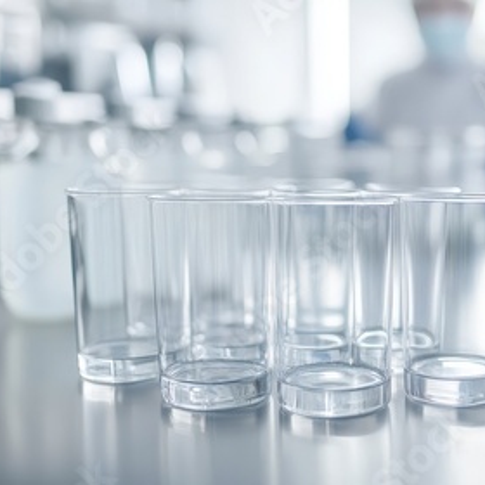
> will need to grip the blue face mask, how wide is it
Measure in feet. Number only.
0.4
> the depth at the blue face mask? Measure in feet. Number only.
9.1
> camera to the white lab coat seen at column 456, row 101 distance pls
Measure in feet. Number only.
9.5
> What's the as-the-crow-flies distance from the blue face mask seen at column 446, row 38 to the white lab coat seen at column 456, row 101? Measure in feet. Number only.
0.6
